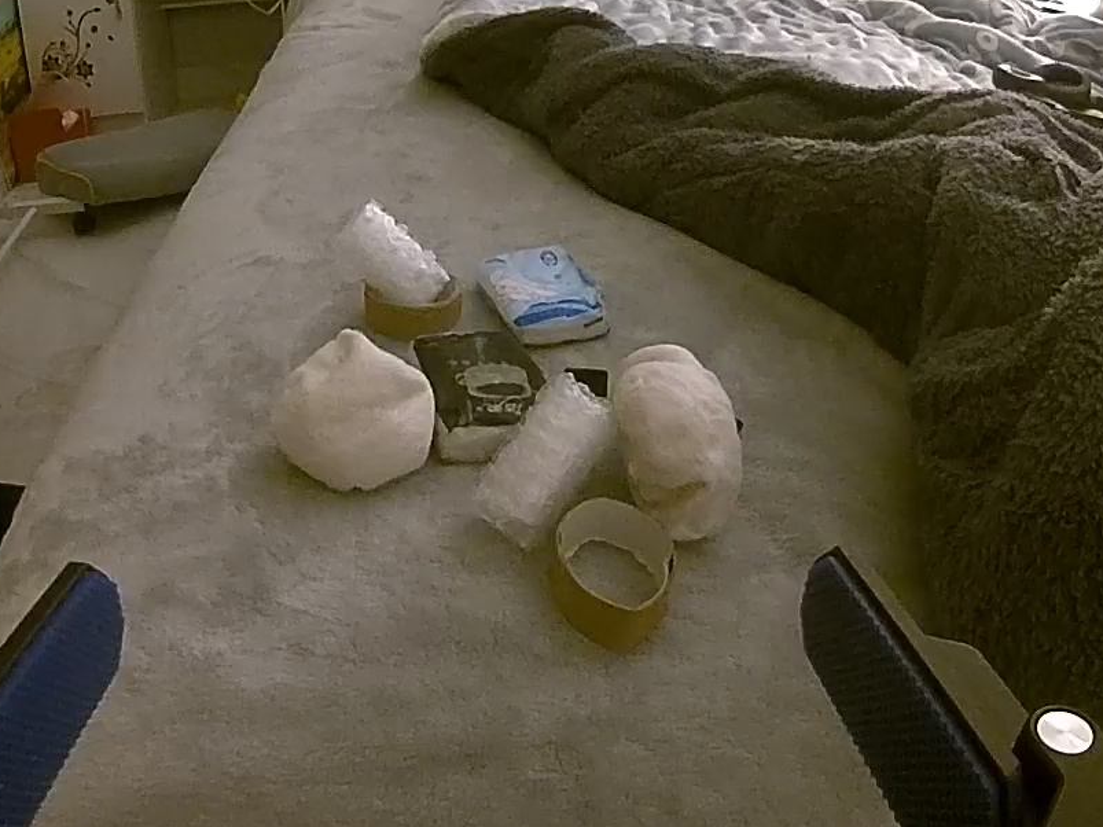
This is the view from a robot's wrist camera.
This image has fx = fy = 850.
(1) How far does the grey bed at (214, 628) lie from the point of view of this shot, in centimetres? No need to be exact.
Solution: Its depth is about 28 centimetres.
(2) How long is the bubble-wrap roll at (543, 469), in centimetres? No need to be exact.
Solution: Roughly 6 centimetres.
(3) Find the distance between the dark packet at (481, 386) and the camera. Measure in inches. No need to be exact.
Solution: Looks like 15 inches.
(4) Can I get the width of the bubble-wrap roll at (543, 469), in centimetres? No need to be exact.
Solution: I'd say 3 centimetres.
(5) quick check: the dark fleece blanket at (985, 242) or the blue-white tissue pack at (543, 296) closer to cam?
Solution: Pretty sure it's the dark fleece blanket.
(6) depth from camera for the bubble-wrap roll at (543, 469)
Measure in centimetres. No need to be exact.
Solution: Its depth is about 31 centimetres.
